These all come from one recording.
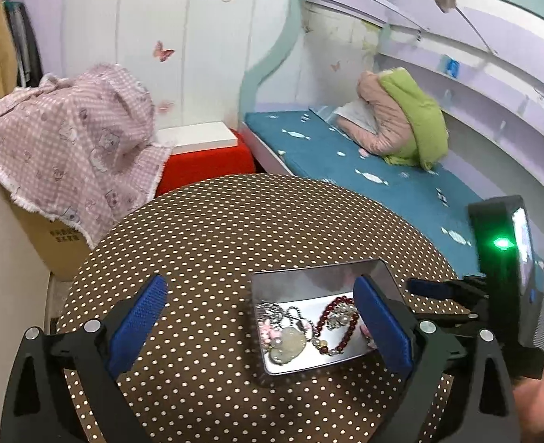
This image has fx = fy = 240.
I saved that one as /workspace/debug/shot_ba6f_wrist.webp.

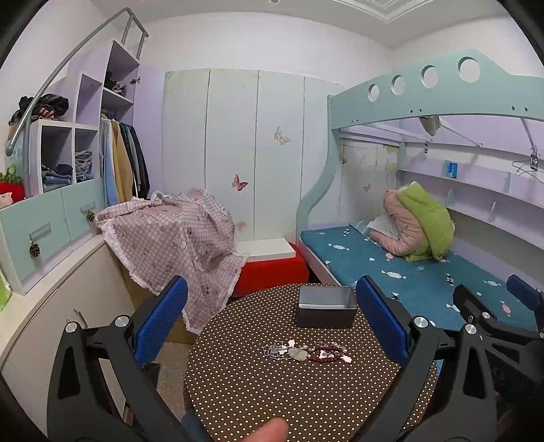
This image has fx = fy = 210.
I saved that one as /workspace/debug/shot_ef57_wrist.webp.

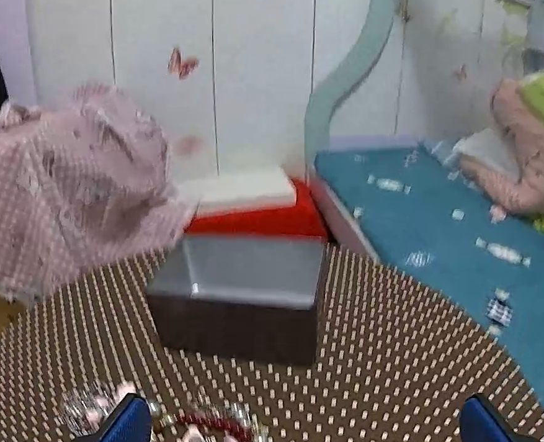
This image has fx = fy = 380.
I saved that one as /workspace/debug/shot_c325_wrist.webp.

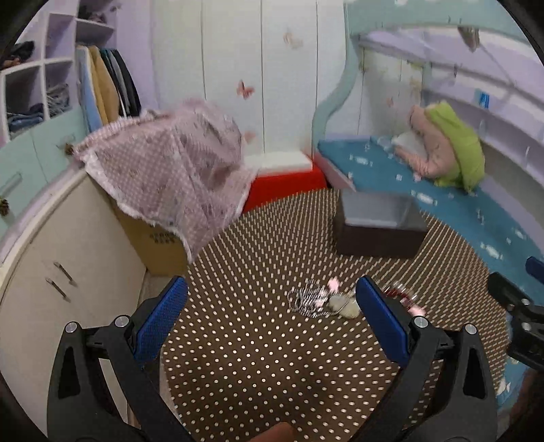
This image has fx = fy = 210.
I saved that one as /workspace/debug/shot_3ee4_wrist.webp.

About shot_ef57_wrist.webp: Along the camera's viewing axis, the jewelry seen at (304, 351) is 38.1cm out.
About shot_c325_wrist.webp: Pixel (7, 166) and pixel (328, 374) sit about 83.7cm from each other.
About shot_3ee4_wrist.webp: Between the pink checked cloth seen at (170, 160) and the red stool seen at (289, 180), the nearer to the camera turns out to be the pink checked cloth.
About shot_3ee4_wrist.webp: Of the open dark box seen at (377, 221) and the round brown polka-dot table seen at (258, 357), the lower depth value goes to the round brown polka-dot table.
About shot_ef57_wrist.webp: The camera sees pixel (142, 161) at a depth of 124.4cm.
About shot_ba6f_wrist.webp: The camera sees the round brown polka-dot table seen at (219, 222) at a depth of 34.6cm.
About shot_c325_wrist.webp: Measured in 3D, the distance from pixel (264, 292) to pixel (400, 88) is 154.5cm.
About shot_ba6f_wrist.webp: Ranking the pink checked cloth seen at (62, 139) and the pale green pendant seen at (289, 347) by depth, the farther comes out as the pink checked cloth.
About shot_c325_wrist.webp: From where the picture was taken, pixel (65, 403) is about 27.1cm away.
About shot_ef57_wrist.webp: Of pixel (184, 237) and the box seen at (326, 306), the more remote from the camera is pixel (184, 237).
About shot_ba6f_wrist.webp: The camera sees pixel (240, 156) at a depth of 132.2cm.
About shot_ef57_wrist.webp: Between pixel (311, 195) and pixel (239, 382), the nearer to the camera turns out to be pixel (239, 382).
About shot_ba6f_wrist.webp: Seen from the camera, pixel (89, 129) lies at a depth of 57.6cm.
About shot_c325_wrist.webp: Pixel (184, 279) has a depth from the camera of 31.1cm.
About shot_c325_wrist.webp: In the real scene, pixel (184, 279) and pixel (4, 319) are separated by 100.9cm, point to point.
